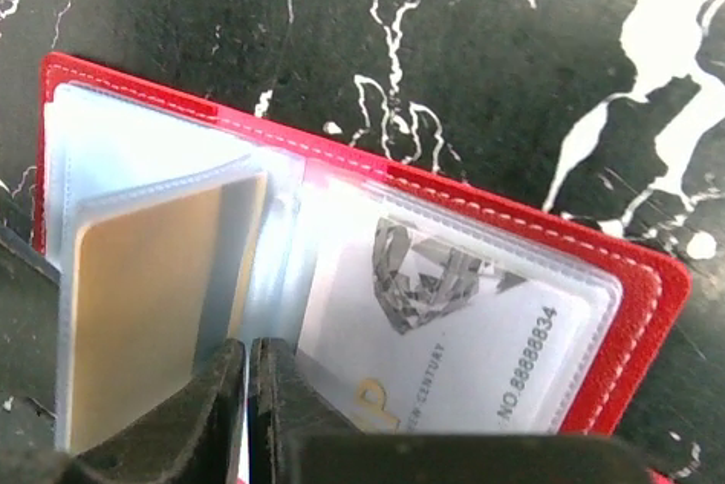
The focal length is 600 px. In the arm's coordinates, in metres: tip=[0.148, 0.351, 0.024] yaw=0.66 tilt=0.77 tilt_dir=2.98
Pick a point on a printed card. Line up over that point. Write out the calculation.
Printed card: pixel (464, 323)
Going straight down, the gripper lands at: (249, 348)
Error right in the image ≈ 0.052 m
Error up in the image ≈ 0.019 m
Image right, in the arm's axes = (cos(yaw), sin(yaw)) = (cos(0.66), sin(0.66)) = (0.790, 0.613)
Image up, in the arm's axes = (-sin(yaw), cos(yaw)) = (-0.613, 0.790)
Move = error right × image right + error up × image up = 0.052 × (0.790, 0.613) + 0.019 × (-0.613, 0.790) = (0.029, 0.047) m
Target = tip + move = (0.148, 0.351) + (0.029, 0.047) = (0.177, 0.398) m
Distance to move = √(0.029² + 0.047²) = 0.055 m
Lined up before moving (within 0.02 m)? 0.055 ≥ 0.02, so no
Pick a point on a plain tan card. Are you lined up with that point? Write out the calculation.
Plain tan card: pixel (150, 314)
Going straight down, the gripper lands at: (249, 348)
Error right in the image ≈ 0.000 m
Error up in the image ≈ 0.021 m
Image right, in the arm's axes = (cos(yaw), sin(yaw)) = (cos(0.66), sin(0.66)) = (0.790, 0.613)
Image up, in the arm's axes = (-sin(yaw), cos(yaw)) = (-0.613, 0.790)
Move = error right × image right + error up × image up = 0.000 × (0.790, 0.613) + 0.021 × (-0.613, 0.790) = (-0.013, 0.017) m
Target = tip + move = (0.148, 0.351) + (-0.013, 0.017) = (0.135, 0.368) m
Distance to move = √((-0.013)² + 0.017²) = 0.021 m
Lined up (within 0.02 m)? 0.021 ≥ 0.02, so no
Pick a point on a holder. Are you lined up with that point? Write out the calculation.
Holder: pixel (637, 310)
Going straight down, the gripper lands at: (249, 348)
Error right in the image ≈ 0.080 m
Error up in the image ≈ 0.026 m
Image right, in the arm's axes = (cos(yaw), sin(yaw)) = (cos(0.66), sin(0.66)) = (0.790, 0.613)
Image up, in the arm's axes = (-sin(yaw), cos(yaw)) = (-0.613, 0.790)
Move = error right × image right + error up × image up = 0.080 × (0.790, 0.613) + 0.026 × (-0.613, 0.790) = (0.047, 0.070) m
Target = tip + move = (0.148, 0.351) + (0.047, 0.070) = (0.195, 0.421) m
Distance to move = √(0.047² + 0.070²) = 0.084 m
Lined up (within 0.02 m)? 0.084 ≥ 0.02, so no
